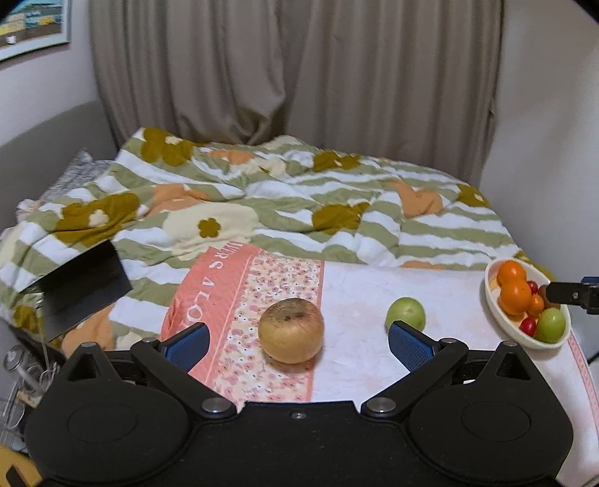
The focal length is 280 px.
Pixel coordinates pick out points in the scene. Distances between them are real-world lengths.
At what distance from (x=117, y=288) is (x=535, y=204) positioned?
148.5 cm

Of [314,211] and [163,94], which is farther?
[163,94]

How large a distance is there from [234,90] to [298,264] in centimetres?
109.5

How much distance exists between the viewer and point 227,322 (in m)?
0.339

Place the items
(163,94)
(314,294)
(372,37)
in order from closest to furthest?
(314,294), (372,37), (163,94)

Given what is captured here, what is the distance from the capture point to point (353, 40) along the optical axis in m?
0.995

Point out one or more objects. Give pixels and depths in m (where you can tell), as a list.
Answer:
- striped floral quilt (285, 202): 0.881 m
- white bowl (496, 315): 0.330 m
- pink-and-white cloth (374, 292): 0.388 m
- black box (84, 289): 0.593 m
- tan round fruit (291, 330): 0.270 m
- green fruit (405, 314)

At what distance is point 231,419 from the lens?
57 millimetres

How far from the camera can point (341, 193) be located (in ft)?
3.133

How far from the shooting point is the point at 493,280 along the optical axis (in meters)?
0.400

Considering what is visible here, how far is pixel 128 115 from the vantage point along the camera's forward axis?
1193 mm

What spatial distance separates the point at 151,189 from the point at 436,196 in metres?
1.043

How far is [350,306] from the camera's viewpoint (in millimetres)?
369

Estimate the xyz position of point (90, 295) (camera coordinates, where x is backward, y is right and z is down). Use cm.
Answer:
(-58.5, -55.1, 9.1)

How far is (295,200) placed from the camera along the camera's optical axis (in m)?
0.887

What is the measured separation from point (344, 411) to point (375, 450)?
1.5 cm

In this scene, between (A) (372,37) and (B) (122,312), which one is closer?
(B) (122,312)

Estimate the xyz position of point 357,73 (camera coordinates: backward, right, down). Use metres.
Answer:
(-1.111, 0.280, -0.905)
